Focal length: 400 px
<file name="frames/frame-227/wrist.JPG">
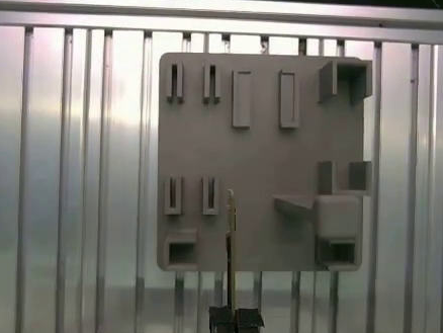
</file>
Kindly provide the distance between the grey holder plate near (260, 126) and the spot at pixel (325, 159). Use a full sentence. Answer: The vector from the grey holder plate near (260, 126) to the spot at pixel (325, 159) has a length of 2.9 inches.
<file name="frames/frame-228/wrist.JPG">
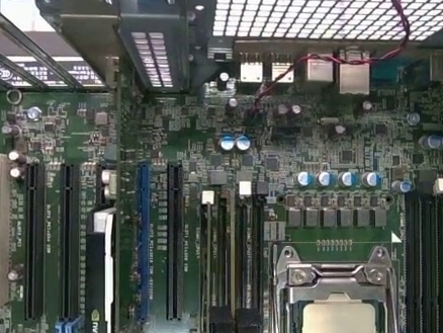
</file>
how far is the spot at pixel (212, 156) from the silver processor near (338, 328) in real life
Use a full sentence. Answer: A string stretched from the silver processor near (338, 328) to the spot at pixel (212, 156) would measure 4.9 inches.
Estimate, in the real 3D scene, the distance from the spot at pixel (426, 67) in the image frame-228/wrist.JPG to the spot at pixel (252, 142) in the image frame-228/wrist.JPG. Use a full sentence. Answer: A string stretched from the spot at pixel (426, 67) in the image frame-228/wrist.JPG to the spot at pixel (252, 142) in the image frame-228/wrist.JPG would measure 4.2 inches.
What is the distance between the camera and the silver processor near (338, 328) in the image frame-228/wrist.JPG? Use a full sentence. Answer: The distance from the camera to the silver processor near (338, 328) in the image frame-228/wrist.JPG is 9.2 inches.
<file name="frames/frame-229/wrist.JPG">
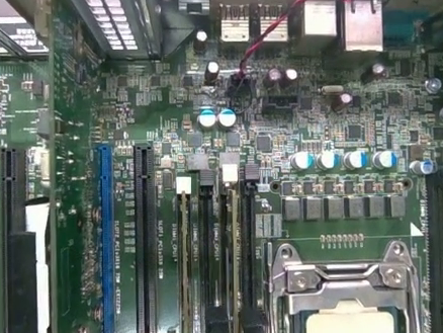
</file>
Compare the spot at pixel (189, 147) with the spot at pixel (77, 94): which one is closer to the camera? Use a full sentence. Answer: Checking the spot at pixel (189, 147) against the spot at pixel (77, 94), the one with less depth is the spot at pixel (77, 94).
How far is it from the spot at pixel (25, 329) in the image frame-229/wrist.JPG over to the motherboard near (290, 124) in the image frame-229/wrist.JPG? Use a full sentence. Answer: The spot at pixel (25, 329) in the image frame-229/wrist.JPG and the motherboard near (290, 124) in the image frame-229/wrist.JPG sit about 5.6 inches from each other.
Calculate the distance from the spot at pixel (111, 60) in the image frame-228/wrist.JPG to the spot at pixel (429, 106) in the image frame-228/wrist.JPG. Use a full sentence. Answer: Going straight from the spot at pixel (111, 60) in the image frame-228/wrist.JPG to the spot at pixel (429, 106) in the image frame-228/wrist.JPG covers 7.6 inches.
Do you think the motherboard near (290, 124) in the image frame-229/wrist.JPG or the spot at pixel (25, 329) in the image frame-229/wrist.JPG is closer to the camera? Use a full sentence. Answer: Weighing the motherboard near (290, 124) in the image frame-229/wrist.JPG against the spot at pixel (25, 329) in the image frame-229/wrist.JPG for camera distance, the nearer is the spot at pixel (25, 329) in the image frame-229/wrist.JPG.
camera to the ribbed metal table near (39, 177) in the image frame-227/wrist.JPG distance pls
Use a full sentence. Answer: The picture puts the ribbed metal table near (39, 177) in the image frame-227/wrist.JPG at a depth of 15.5 inches.
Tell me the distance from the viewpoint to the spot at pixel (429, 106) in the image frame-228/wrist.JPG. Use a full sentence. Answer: The spot at pixel (429, 106) in the image frame-228/wrist.JPG is at a depth of 9.9 inches.
